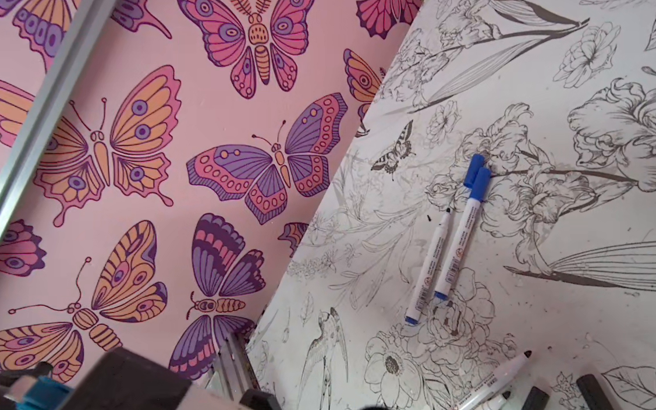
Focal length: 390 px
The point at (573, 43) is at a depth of 39.1 cm.
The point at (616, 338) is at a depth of 24.9 cm.
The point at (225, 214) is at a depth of 71.6 cm.
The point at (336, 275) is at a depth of 56.4 cm.
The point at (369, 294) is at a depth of 48.8 cm.
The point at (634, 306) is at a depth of 24.9 cm.
